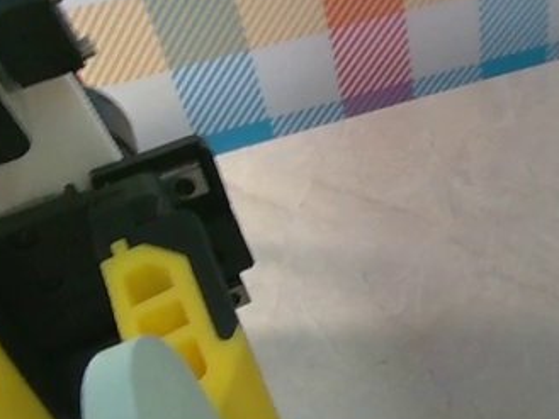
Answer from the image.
Report the depth value at pixel (355,65). In inches, please. Answer: approximately 29.8 inches
Report the depth value at pixel (355,307). In inches, please. Answer: approximately 20.3 inches
Report the depth value at pixel (403,216). In inches, please. Answer: approximately 23.0 inches
Report the depth value at pixel (45,55). In inches, please. Answer: approximately 6.3 inches
